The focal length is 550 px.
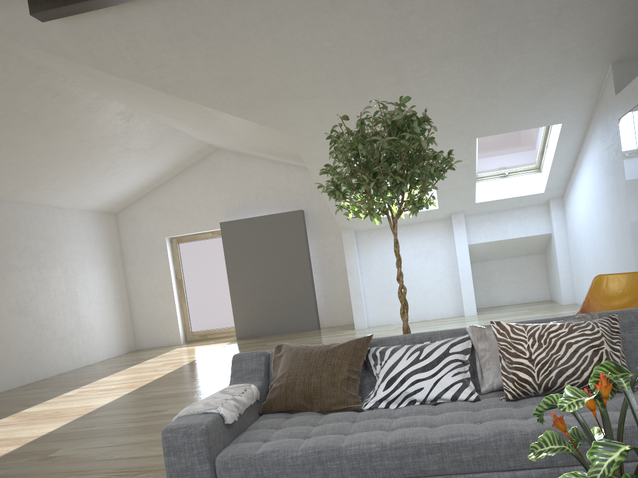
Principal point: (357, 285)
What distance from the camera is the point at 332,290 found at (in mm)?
10489

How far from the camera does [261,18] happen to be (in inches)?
197

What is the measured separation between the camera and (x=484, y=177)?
8738 millimetres

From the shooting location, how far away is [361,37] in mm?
5300

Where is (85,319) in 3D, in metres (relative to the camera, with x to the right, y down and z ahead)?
(-4.79, 0.61, 9.75)

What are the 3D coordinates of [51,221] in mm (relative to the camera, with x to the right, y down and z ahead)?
(-5098, -1061, 9217)

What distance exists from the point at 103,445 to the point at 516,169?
6955mm

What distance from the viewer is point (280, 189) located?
10533 mm

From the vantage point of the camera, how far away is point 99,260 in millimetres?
10383

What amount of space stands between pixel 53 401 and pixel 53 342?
2.85 metres

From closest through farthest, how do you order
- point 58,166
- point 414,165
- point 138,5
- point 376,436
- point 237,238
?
point 376,436 → point 414,165 → point 138,5 → point 58,166 → point 237,238

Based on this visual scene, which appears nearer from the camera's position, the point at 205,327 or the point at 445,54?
the point at 445,54

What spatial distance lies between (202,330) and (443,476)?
9734 mm

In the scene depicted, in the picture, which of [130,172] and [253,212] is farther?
[253,212]

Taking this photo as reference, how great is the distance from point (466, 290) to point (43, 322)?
679 cm

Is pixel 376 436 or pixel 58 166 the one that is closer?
pixel 376 436

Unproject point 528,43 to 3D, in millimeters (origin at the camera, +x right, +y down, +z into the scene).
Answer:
(1710, -2422, 5537)

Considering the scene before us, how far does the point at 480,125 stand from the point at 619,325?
184 inches

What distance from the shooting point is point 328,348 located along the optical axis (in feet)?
9.06

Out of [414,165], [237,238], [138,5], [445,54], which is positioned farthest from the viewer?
[237,238]

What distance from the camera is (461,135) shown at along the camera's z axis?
6.98m

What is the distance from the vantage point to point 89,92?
686 centimetres

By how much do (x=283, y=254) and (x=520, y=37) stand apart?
5.98 meters
